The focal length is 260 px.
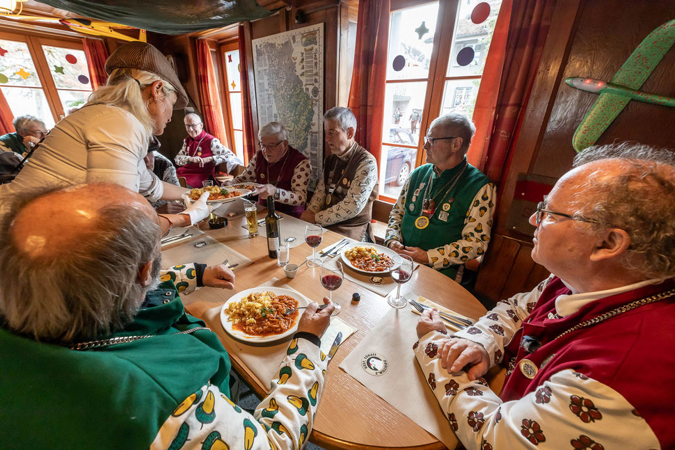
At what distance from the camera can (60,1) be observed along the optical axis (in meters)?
1.73

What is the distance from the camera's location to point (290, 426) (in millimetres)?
674

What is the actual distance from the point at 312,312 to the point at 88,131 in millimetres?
1327

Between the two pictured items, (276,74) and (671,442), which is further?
(276,74)

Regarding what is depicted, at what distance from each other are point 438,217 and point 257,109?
330 cm

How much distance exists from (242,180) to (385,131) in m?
1.74

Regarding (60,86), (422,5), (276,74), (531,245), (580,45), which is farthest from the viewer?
(60,86)

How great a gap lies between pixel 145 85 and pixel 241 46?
2.95 metres

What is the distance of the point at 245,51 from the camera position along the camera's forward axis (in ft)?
12.4

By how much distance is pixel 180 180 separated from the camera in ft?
12.7

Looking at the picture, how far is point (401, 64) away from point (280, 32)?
5.51ft

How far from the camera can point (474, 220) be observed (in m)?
1.77

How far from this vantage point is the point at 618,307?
2.12ft

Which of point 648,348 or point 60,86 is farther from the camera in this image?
point 60,86

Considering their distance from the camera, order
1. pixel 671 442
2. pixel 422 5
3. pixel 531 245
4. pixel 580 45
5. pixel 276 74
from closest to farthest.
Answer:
1. pixel 671 442
2. pixel 580 45
3. pixel 531 245
4. pixel 422 5
5. pixel 276 74

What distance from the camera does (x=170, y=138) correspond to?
559 cm

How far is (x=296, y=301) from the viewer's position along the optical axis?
44.7 inches

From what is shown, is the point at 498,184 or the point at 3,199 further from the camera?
the point at 498,184

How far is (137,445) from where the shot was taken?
1.51ft

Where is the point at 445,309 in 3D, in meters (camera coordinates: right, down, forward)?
(0.47, 0.37, 1.13)

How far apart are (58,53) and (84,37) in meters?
0.55

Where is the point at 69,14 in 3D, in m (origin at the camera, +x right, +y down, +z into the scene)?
(-3.71, -2.92, 3.59)

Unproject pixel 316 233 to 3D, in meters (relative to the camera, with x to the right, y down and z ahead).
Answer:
(-0.11, 0.05, 1.41)
